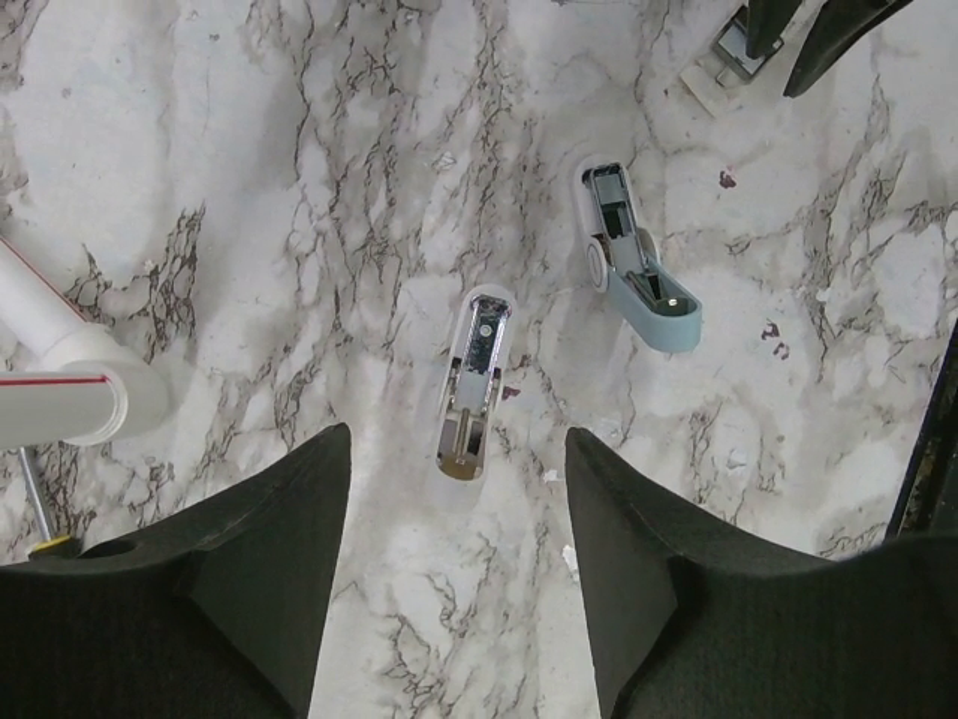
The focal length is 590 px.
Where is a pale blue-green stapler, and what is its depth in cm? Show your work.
Location: (641, 267)
Opposite edges: (592, 279), (655, 245)
Size in pixels = sqrt((655 - 592)**2 + (279 - 245)**2) = 72 px
Real size ~ 3.2 cm
Distance from the camera = focal length * real size / size in pixels = 590 * 3.2 / 72 = 26.2 cm
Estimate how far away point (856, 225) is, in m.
0.298
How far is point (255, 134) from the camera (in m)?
0.279
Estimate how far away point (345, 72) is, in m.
0.281
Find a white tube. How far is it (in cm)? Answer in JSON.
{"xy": [66, 382], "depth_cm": 20.3}
